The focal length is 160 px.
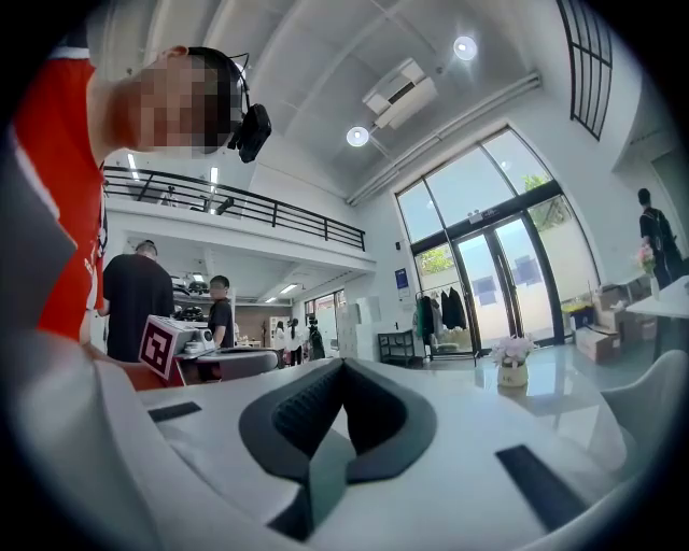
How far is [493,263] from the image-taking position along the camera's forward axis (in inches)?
87.08

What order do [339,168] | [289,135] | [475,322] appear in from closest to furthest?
[475,322]
[289,135]
[339,168]

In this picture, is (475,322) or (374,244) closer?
(475,322)

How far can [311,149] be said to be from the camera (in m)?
3.638

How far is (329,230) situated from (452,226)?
2662 millimetres

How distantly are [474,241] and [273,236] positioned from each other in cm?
360.6

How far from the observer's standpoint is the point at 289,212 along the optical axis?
3.121m

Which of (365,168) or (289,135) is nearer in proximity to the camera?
(289,135)

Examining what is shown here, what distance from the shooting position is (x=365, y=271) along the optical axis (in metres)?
3.946

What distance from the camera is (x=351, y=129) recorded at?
261.4 cm

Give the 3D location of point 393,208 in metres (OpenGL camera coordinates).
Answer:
(1.219, 1.607, -3.697)

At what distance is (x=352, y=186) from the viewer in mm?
4604

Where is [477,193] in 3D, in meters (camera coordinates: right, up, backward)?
(2.572, 1.555, -2.392)

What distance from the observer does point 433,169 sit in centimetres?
308.3

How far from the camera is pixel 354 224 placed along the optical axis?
4.342 meters

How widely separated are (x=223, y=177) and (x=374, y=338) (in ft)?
20.433

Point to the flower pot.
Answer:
[514,367]

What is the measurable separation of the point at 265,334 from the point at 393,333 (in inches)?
204.69
